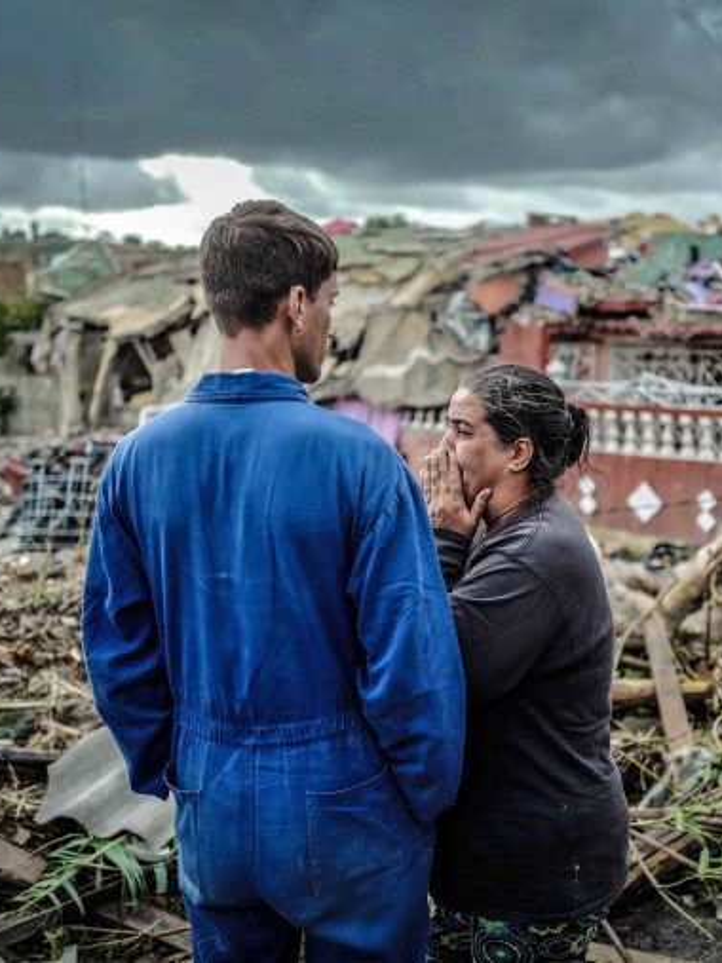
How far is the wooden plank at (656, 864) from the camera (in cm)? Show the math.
Endpoints: (630, 863), (695, 863)
Real size ≈ 21.9 cm
Size in the image = 695 - 630 = 65 px
Focal length ≈ 1000 px
Depth = focal length * real size / size in the image = 1000 * 21.9 / 65 = 336.9 cm
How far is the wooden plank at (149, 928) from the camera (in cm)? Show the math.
Endpoints: (96, 910), (191, 947)
Real size ≈ 31.1 cm
Size in the image = sqrt((191 - 96)^2 + (947 - 910)^2) = 102 px
Depth = focal length * real size / size in the image = 1000 * 31.1 / 102 = 304.9 cm
